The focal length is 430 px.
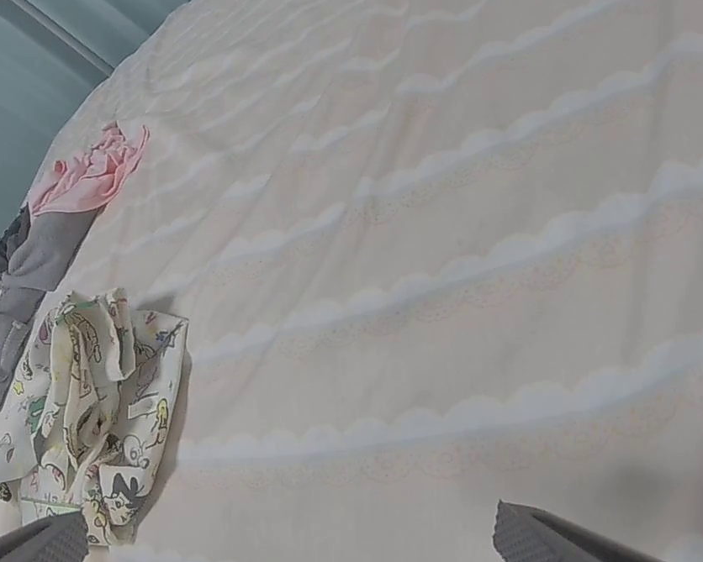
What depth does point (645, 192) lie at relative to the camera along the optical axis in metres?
0.189

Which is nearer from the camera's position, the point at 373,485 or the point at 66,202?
the point at 373,485

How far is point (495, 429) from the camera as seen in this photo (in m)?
0.181

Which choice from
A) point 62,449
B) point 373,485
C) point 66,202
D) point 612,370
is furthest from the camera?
point 66,202

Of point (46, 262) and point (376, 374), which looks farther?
point (46, 262)

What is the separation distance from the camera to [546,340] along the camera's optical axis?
0.187m

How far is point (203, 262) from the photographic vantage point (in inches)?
14.23

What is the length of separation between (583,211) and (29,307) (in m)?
0.767

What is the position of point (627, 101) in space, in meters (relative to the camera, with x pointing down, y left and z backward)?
(-0.097, -0.152, -0.212)

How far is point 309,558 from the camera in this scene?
0.194 m

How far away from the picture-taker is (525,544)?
8.3cm

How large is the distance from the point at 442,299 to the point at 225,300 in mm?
173

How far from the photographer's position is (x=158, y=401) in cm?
30.3

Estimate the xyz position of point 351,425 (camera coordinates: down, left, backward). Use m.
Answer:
(0.075, -0.001, -0.220)

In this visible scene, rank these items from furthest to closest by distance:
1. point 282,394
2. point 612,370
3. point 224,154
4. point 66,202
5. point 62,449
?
point 66,202, point 224,154, point 62,449, point 282,394, point 612,370

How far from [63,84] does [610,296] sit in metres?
1.904

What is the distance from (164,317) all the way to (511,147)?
0.964 feet

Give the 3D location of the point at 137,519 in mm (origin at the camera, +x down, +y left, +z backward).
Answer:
(175, 152, -266)

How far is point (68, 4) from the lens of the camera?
1.172 m

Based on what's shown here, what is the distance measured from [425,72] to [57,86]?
174.3cm

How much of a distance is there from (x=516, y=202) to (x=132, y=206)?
0.474 metres

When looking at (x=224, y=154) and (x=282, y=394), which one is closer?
(x=282, y=394)

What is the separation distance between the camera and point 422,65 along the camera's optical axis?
31.5 centimetres
